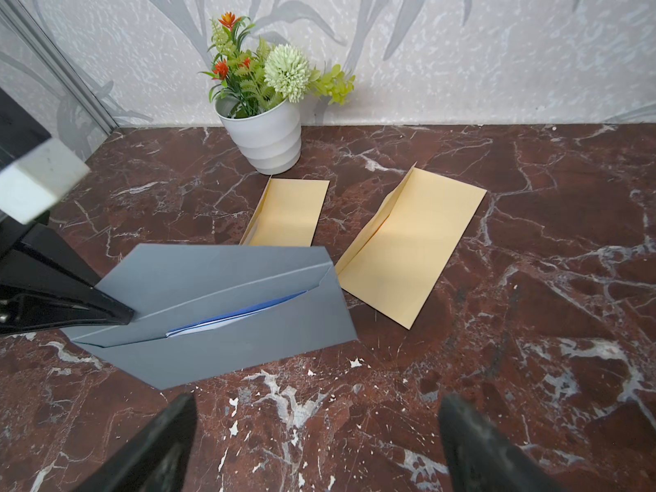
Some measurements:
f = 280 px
Question: Which of these is closer to the viewer: the cream envelope @ (288, 213) or the grey envelope @ (229, 341)? Answer in a sentence.
Answer: That's the grey envelope.

Question: Where along the depth axis is the white plant pot @ (267, 137), counting from the camera? Tell me briefly.
Answer: Around 413 mm.

Question: Quick one: depth of pixel (39, 473)? Answer in a sentence.
Answer: I'd say 285 mm.

Question: Can you tell how far the marble table @ (549, 349) is from the camera? Tell me briefly.
Answer: 282 mm.

Question: which one is more distant pixel (44, 199) or pixel (235, 270)
Tell me briefly.
Answer: Farther: pixel (235, 270)

Question: What depth does the camera see pixel (111, 141) at? Tell me briefly.
Answer: About 655 mm.

Question: What's the range from the camera to pixel (427, 126)? Tell me briefly.
Answer: 490 mm, roughly.

Question: What's the distance between the marble table @ (549, 349) and the cream envelope @ (288, 213)? Tell me briefly.
Answer: Close to 349 mm.

